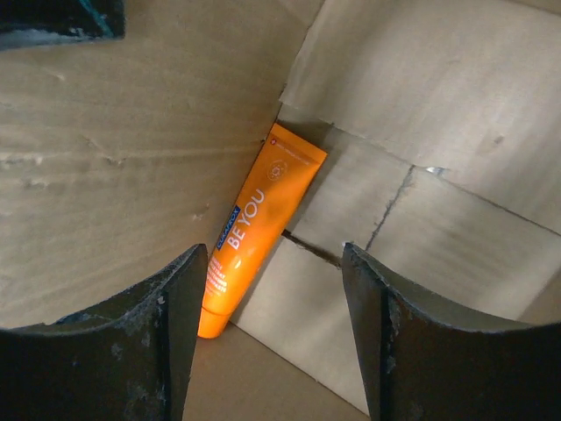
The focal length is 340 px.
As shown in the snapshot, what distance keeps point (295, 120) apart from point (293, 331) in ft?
0.476

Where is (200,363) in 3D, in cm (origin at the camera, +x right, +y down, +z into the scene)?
(-4.9, 9.5, 21.2)

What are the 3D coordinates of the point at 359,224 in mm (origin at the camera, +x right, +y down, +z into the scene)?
(50, 8, 214)

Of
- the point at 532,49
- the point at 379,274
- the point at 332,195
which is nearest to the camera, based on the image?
the point at 379,274

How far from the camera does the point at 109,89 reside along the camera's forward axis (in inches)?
4.07

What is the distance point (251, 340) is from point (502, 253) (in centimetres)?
17.2

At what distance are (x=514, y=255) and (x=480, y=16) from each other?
125 mm

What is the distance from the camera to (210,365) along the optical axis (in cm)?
21.4

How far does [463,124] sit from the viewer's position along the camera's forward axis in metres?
0.181

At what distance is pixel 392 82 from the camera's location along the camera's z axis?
188 mm

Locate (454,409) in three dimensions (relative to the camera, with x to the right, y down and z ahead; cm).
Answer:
(3.3, 3.7, 6.3)

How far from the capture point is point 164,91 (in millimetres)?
123

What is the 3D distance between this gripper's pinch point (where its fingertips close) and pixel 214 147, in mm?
62

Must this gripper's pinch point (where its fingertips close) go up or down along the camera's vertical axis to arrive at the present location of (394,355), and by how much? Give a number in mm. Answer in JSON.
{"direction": "down", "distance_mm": 18}

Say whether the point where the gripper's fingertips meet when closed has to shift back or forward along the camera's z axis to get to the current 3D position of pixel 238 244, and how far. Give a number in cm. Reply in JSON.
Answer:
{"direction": "forward", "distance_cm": 7.2}

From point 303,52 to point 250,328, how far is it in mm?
191

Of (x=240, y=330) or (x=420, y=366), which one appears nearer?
(x=420, y=366)

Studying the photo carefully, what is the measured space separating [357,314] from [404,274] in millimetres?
99

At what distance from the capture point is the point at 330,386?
0.236 m

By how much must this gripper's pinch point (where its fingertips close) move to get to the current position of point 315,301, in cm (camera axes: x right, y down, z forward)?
(2.7, 4.4, 8.7)

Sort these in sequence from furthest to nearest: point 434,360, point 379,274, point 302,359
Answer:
point 302,359 > point 379,274 > point 434,360

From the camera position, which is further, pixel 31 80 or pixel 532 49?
pixel 532 49

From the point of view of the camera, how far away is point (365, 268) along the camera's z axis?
11.3 centimetres

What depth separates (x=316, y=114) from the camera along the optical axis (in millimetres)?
208

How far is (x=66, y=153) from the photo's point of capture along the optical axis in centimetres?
10.1

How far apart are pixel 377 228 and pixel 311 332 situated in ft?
0.288

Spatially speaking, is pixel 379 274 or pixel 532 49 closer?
pixel 379 274
